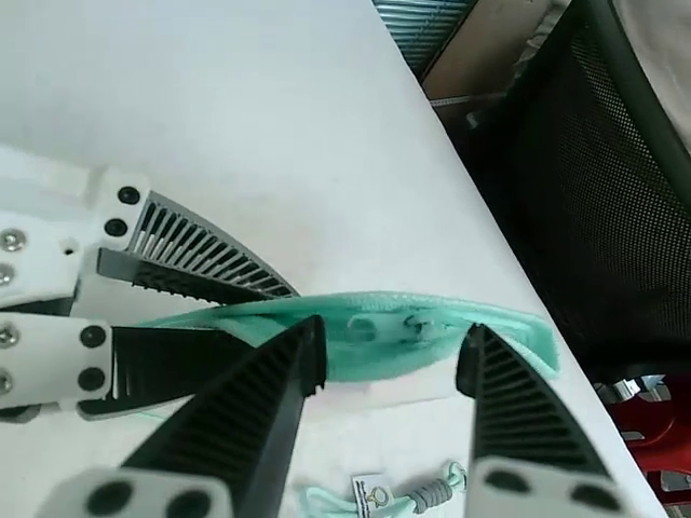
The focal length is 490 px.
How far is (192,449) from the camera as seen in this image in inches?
3.50

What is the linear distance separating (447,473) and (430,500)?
3.0 cm

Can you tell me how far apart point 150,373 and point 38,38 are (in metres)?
0.305

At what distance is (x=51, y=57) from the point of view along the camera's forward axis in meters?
0.339

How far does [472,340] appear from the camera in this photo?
12.4cm

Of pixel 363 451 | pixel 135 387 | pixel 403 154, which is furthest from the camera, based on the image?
pixel 403 154

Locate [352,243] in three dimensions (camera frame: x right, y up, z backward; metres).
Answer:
(0.011, 0.007, -0.411)

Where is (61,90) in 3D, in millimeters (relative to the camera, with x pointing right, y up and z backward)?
(-189, 110, -335)

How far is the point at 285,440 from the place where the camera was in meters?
0.107

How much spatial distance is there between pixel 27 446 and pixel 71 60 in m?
0.254

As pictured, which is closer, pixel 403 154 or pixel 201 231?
pixel 201 231

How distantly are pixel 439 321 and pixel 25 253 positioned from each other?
0.390 ft

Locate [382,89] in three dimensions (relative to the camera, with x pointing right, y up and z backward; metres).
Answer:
(0.044, 0.165, -0.500)

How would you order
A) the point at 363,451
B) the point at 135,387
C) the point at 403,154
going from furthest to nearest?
the point at 403,154
the point at 363,451
the point at 135,387

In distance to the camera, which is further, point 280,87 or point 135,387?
point 280,87

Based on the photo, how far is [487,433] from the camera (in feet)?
0.303

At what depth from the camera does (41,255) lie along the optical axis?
0.129 meters

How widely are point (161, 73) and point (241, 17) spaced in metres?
0.106

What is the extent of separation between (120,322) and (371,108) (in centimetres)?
30.6

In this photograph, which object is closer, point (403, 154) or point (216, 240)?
point (216, 240)

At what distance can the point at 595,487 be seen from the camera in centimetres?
7.6

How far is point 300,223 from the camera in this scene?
0.393 m

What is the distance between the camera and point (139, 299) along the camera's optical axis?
31.3 cm
